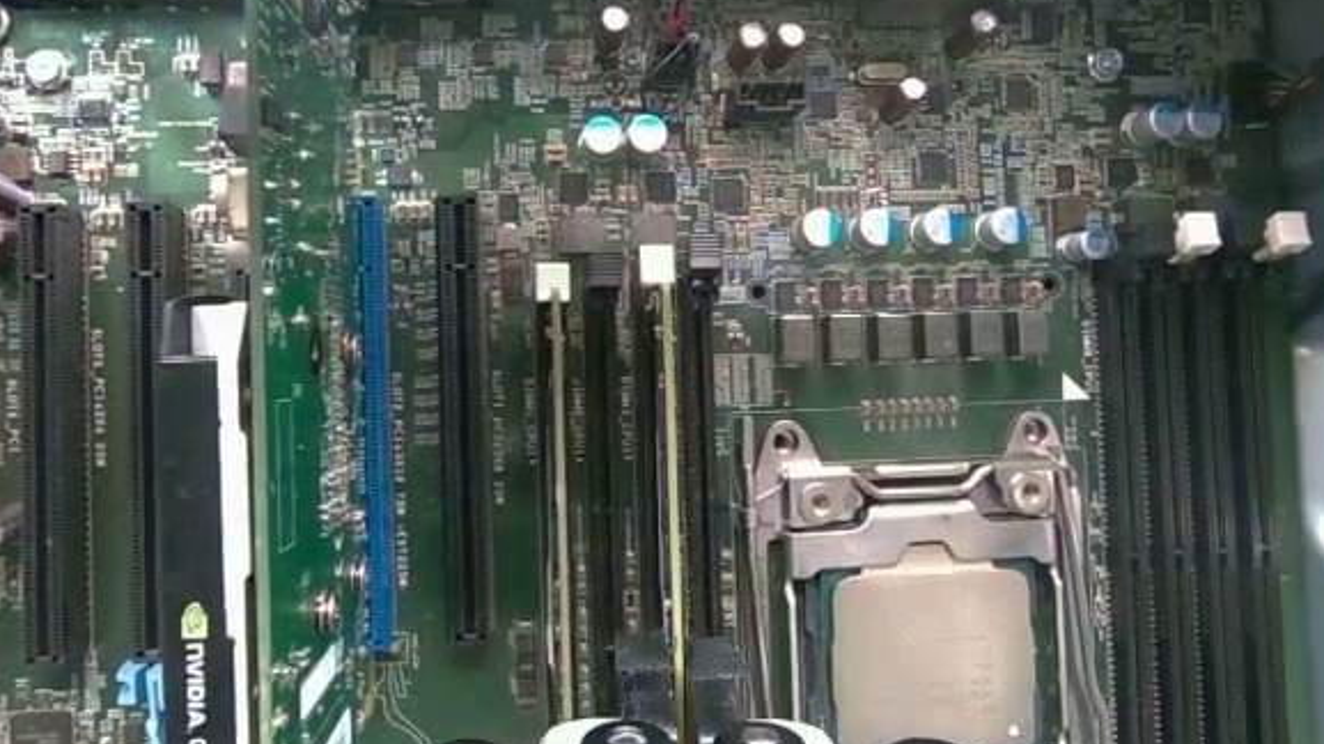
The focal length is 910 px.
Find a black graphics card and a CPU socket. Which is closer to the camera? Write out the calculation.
Black graphics card: pixel (200, 543), depth ≈ 11.9 cm
CPU socket: pixel (935, 648), depth ≈ 18.9 cm
Depths: 11.9 < 18.9
Closer to the camera: black graphics card
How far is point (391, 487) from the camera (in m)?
0.186
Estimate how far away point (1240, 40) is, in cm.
20.8
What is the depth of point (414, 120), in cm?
19.2
